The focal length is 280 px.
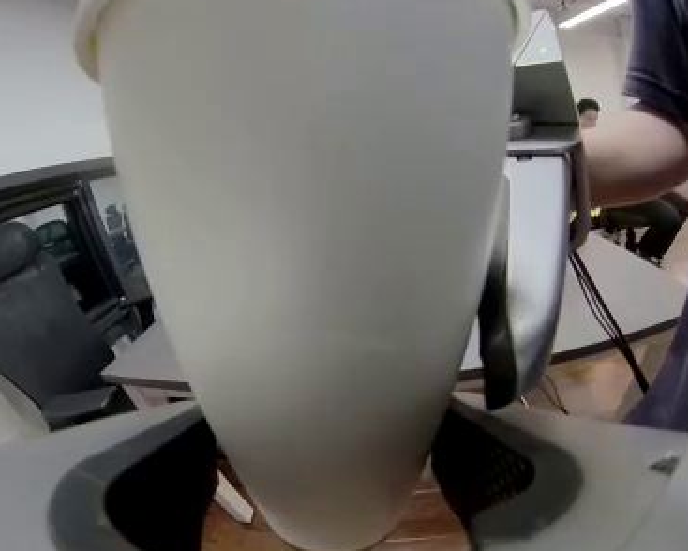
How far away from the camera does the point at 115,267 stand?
4.860ft

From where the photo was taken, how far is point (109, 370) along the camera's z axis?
1.489 feet

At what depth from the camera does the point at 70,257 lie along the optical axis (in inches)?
48.42

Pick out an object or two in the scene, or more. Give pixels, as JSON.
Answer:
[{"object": "white cup", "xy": [304, 165]}]

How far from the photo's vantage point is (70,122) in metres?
0.958

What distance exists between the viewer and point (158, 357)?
0.475 metres

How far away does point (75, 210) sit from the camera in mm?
1230

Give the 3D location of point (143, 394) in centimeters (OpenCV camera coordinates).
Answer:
(-40.2, 25.0, 47.5)

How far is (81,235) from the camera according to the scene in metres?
1.288

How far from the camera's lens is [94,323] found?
131.3cm
